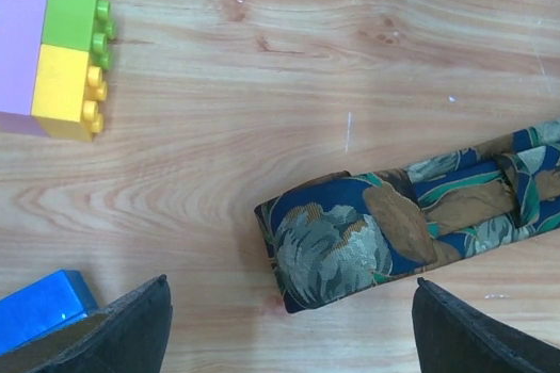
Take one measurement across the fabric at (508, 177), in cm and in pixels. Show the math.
Actual span ≈ 6.0 cm
Edges: (495, 138), (528, 236)
Span in the image = √((528 - 495)² + (236 - 138)²) = 103 px
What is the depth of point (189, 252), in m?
0.231
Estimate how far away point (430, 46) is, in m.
0.277
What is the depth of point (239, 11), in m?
0.249
